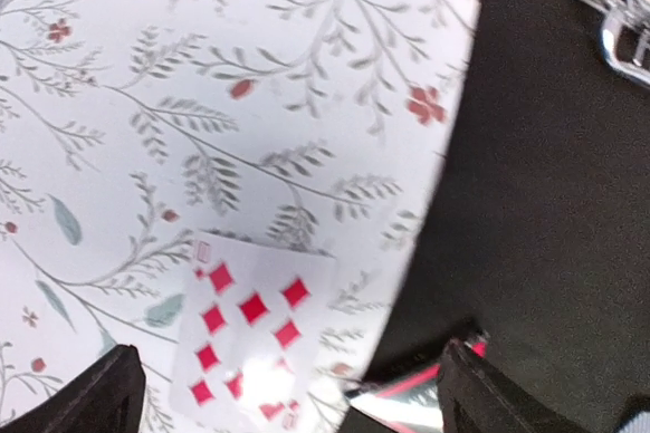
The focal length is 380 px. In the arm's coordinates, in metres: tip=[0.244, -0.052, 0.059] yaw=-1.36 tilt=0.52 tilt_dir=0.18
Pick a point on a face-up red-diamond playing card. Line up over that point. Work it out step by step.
Face-up red-diamond playing card: pixel (256, 299)
Spot straight below the gripper: (288, 314)
Offset right in the image ≈ -0.014 m
Offset up in the image ≈ 0.006 m
Image right, in the arm's axes = (cos(yaw), sin(yaw)) = (cos(-1.36), sin(-1.36)) = (0.209, -0.978)
Image up, in the arm's axes = (-sin(yaw), cos(yaw)) = (0.978, 0.209)
Move = offset right * image right + offset up * image up = -0.014 * (0.209, -0.978) + 0.006 * (0.978, 0.209) = (0.003, 0.015) m
New position = tip + move = (0.244, -0.052) + (0.003, 0.015) = (0.247, -0.037) m
Distance to move = sqrt(0.003^2 + 0.015^2) = 0.015 m
Lined up before moving (within 0.02 m)? 0.015 < 0.02, so yes
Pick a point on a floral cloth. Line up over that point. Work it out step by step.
Floral cloth: pixel (241, 76)
Spot straight below the gripper: (288, 314)
Offset right in the image ≈ -0.020 m
Offset up in the image ≈ 0.098 m
Image right, in the arm's axes = (cos(yaw), sin(yaw)) = (cos(-1.36), sin(-1.36)) = (0.209, -0.978)
Image up, in the arm's axes = (-sin(yaw), cos(yaw)) = (0.978, 0.209)
Move = offset right * image right + offset up * image up = -0.020 * (0.209, -0.978) + 0.098 * (0.978, 0.209) = (0.092, 0.040) m
New position = tip + move = (0.244, -0.052) + (0.092, 0.040) = (0.336, -0.012) m
Distance to move = sqrt(0.092^2 + 0.040^2) = 0.100 m
Lined up before moving (within 0.02 m)? 0.100 >= 0.02, so no
